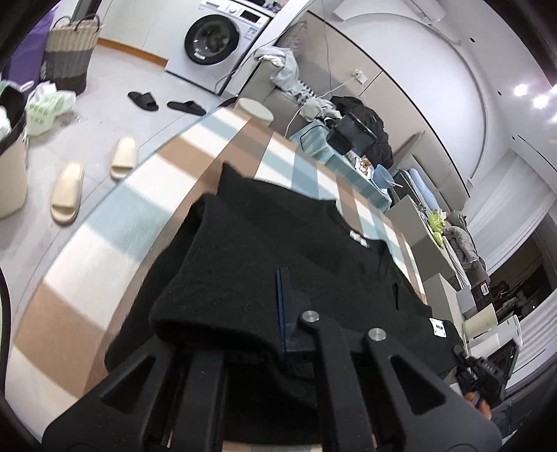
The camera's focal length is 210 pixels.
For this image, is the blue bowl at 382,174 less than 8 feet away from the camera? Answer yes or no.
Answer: yes
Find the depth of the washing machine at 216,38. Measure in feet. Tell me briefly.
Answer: The washing machine at 216,38 lies at roughly 4.5 feet from the camera.
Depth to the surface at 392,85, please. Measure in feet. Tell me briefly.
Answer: The camera sees the surface at 392,85 at a depth of 6.5 feet.
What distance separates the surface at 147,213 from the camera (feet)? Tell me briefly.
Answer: From where the picture was taken, the surface at 147,213 is about 0.6 feet away.
